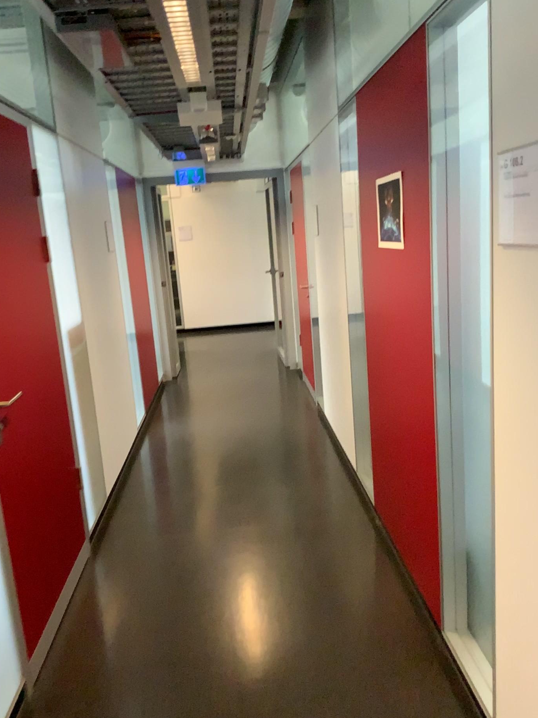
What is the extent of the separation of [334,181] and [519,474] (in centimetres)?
285

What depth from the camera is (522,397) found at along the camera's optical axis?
1.48 meters

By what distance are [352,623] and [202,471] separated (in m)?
1.89

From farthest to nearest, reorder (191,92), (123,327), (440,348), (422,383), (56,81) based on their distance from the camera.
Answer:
(123,327) → (56,81) → (191,92) → (422,383) → (440,348)

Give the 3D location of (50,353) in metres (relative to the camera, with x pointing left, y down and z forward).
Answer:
(0.99, -0.02, 2.81)

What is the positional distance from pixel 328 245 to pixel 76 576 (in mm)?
2558

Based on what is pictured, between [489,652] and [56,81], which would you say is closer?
[489,652]

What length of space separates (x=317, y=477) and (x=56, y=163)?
2.39 metres

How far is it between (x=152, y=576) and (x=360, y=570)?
0.98m

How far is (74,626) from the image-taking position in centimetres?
263

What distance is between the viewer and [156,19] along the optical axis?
2.15 m

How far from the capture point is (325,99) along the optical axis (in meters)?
3.80

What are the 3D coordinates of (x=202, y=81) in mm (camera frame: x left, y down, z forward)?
(300, -1258, 2793)

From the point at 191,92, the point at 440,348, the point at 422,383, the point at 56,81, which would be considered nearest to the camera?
the point at 440,348

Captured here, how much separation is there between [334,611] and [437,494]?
0.75 metres

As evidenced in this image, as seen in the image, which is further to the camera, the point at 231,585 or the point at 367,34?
the point at 367,34

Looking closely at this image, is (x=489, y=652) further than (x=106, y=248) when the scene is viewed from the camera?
No

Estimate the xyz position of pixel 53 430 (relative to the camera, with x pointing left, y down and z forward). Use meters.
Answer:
(0.97, 0.32, 2.79)

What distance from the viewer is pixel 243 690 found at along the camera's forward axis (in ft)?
7.20

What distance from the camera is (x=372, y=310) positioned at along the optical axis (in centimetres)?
281

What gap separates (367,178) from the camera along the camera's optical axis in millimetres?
2758

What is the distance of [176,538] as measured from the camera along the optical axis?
3.32m

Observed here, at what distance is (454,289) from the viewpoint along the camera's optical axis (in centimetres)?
204
